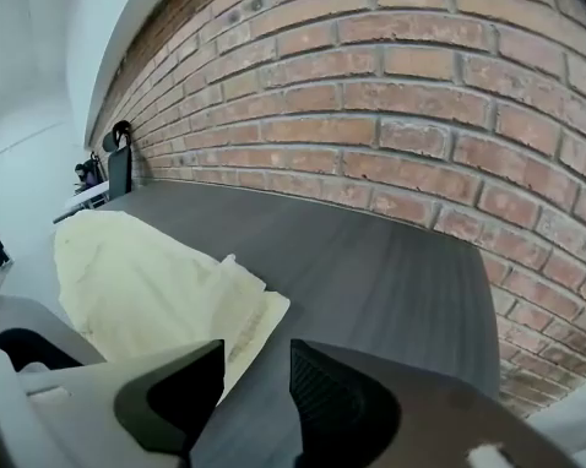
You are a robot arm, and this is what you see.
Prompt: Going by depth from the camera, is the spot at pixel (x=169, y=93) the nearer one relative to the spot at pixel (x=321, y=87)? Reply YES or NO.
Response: NO

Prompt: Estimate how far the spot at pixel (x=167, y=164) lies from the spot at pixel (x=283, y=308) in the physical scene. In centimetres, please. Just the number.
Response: 86.1

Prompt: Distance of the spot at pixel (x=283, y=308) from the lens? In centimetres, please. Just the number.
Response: 17.0

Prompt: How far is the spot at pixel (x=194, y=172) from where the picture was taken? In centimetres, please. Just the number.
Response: 61.3

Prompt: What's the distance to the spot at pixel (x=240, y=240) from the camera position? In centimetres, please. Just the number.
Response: 28.9

